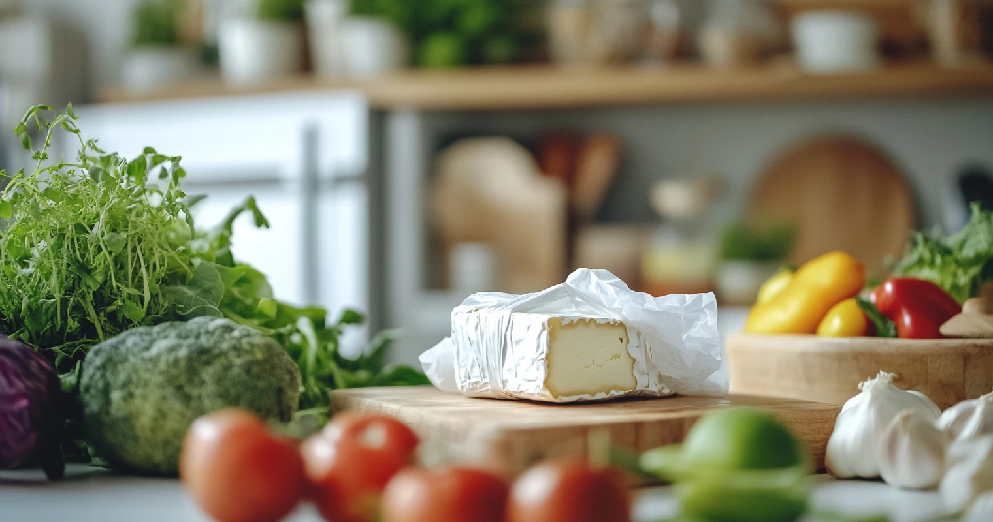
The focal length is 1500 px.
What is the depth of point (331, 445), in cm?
66.6
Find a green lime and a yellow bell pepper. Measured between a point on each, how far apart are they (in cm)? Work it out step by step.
Green lime: at (741, 443), depth ≈ 64.8 cm
Yellow bell pepper: at (809, 295), depth ≈ 95.0 cm
Offset across the image ≈ 10.9 cm
Depth offset = 95.0 - 64.8 = 30.2 cm
Straight-line distance = √(offset across the image² + depth offset²) = √(10.9² + 30.2²) = 32.1 cm
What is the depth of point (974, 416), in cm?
77.4
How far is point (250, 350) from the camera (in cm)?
78.2
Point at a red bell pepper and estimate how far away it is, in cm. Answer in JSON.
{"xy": [914, 307], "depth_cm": 88.7}
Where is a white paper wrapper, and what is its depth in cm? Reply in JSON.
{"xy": [599, 295], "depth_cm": 88.5}
